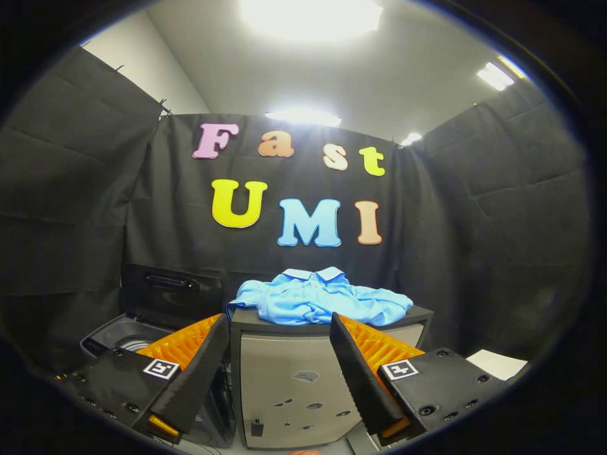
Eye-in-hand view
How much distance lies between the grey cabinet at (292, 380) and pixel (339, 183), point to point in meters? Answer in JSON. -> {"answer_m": 1.157}
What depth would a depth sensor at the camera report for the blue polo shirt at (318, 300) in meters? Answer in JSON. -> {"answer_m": 0.320}
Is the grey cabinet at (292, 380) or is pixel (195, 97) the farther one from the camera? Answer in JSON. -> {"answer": "pixel (195, 97)"}
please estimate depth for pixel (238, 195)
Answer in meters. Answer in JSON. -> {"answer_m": 1.118}
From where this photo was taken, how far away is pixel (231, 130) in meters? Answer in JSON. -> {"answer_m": 1.139}
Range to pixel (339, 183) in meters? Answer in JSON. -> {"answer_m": 1.217}
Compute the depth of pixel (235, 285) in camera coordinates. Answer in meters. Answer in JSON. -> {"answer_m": 1.027}
